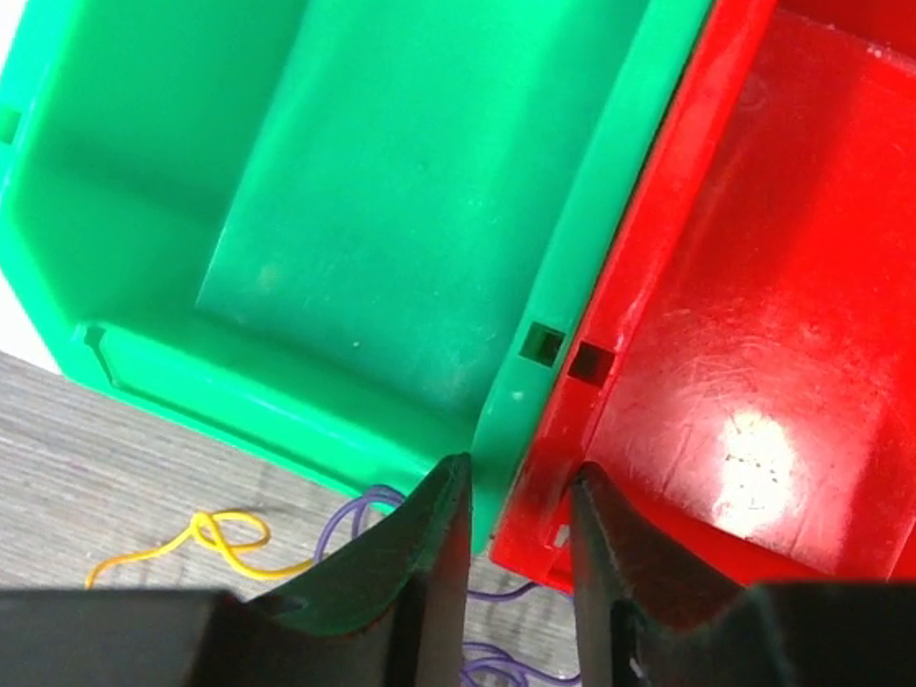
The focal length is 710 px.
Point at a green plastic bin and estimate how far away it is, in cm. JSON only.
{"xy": [301, 178], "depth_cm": 20.8}
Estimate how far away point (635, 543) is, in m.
0.096
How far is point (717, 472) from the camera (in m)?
0.202
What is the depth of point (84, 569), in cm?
22.0
